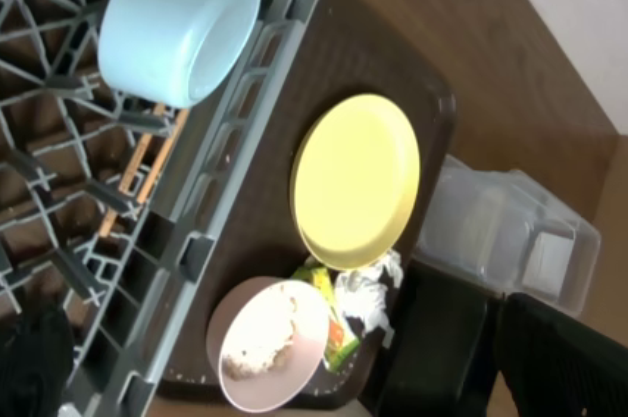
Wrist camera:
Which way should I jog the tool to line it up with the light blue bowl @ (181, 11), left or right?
left
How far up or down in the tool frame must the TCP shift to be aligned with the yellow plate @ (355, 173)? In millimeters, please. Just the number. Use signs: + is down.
172
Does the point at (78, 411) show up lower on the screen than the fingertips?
yes
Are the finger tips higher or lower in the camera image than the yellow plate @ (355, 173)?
lower
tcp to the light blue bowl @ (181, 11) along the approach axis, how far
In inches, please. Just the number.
7.3
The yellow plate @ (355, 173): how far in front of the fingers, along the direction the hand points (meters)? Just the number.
0.379
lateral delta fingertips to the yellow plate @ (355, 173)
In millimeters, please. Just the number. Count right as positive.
81
